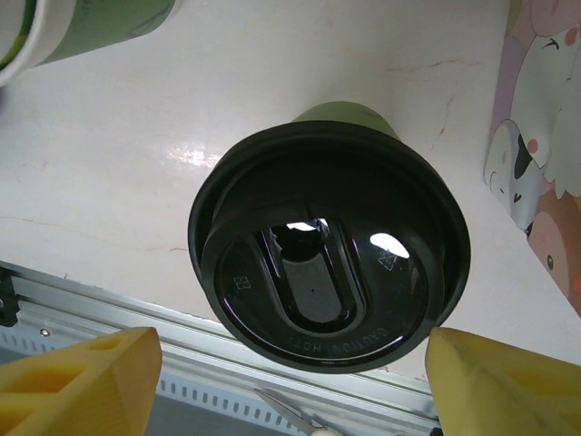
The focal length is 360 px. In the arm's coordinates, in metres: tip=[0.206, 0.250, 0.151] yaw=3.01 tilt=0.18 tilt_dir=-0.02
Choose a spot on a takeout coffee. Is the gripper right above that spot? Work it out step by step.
Takeout coffee: pixel (329, 246)
Spot straight below the gripper: (302, 308)
Offset right in the picture ≈ 0.007 m
Offset up in the picture ≈ 0.023 m
Picture right, in the arm's axes = (cos(yaw), sin(yaw)) = (cos(3.01), sin(3.01)) = (-0.991, 0.131)
Picture up, in the arm's axes = (-sin(yaw), cos(yaw)) = (-0.131, -0.991)
Move = offset right × picture right + offset up × picture up = 0.007 × (-0.991, 0.131) + 0.023 × (-0.131, -0.991) = (-0.010, -0.022) m
Goal = tip + move = (0.206, 0.250) + (-0.010, -0.022) = (0.196, 0.228) m
Distance to move = √((-0.010)² + (-0.022)²) = 0.024 m
Lined up (within 0.02 m)? 0.024 ≥ 0.02, so no
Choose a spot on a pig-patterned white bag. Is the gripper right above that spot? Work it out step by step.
Pig-patterned white bag: pixel (543, 135)
Spot straight below the gripper: (302, 308)
Offset right in the picture ≈ 0.079 m
Offset up in the picture ≈ 0.040 m
Picture right, in the arm's axes = (cos(yaw), sin(yaw)) = (cos(3.01), sin(3.01)) = (-0.991, 0.131)
Picture up, in the arm's axes = (-sin(yaw), cos(yaw)) = (-0.131, -0.991)
Move = offset right × picture right + offset up × picture up = 0.079 × (-0.991, 0.131) + 0.040 × (-0.131, -0.991) = (-0.084, -0.029) m
Goal = tip + move = (0.206, 0.250) + (-0.084, -0.029) = (0.122, 0.221) m
Distance to move = √((-0.084)² + (-0.029)²) = 0.089 m
Lined up (within 0.02 m)? 0.089 ≥ 0.02, so no
